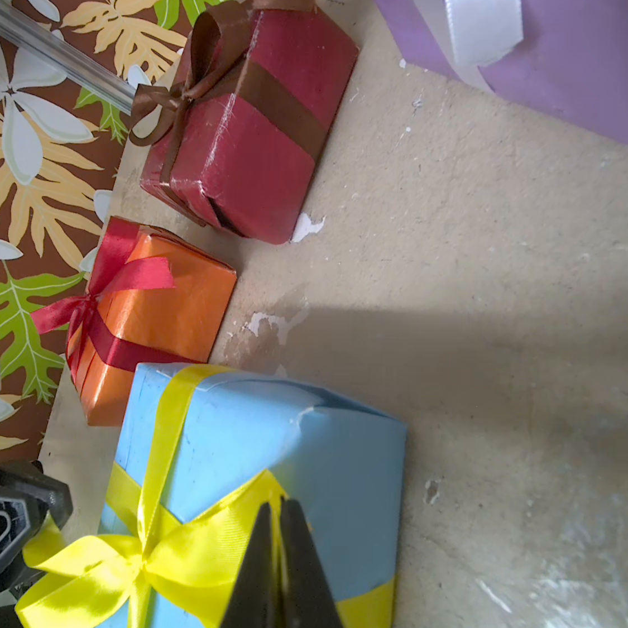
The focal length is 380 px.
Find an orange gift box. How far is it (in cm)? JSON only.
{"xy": [149, 312], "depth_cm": 27.0}
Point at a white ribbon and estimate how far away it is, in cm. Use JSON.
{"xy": [473, 17], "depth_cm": 11.5}
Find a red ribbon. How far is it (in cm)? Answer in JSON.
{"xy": [119, 273], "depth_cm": 27.7}
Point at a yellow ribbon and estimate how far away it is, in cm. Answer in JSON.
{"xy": [179, 559], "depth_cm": 13.1}
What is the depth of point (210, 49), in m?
0.238
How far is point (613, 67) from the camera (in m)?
0.110
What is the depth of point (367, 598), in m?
0.143
